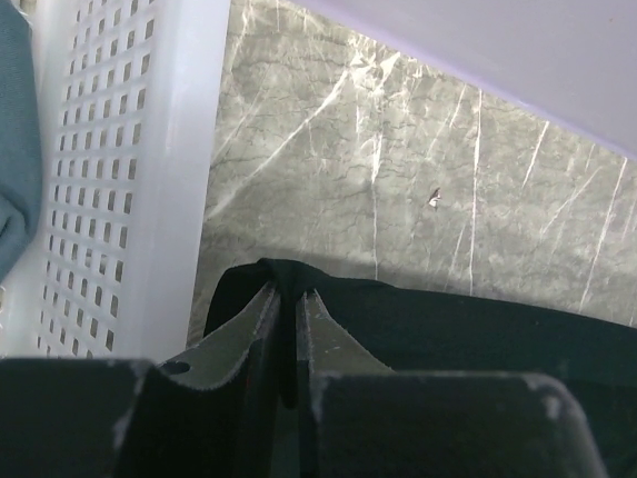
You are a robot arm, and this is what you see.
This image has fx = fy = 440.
lens-to-spot at x=369, y=85 distance: 28.2 cm.
estimated 3D distance, the spot at x=484, y=152 to the spot at x=225, y=369: 32.2 cm.
the spot at x=382, y=69 compared to the spot at x=165, y=355, nearer: The spot at x=165, y=355.
the spot at x=399, y=280 distance from lens: 31.1 cm.
sensor-to-spot at x=225, y=369 distance: 7.4 cm.
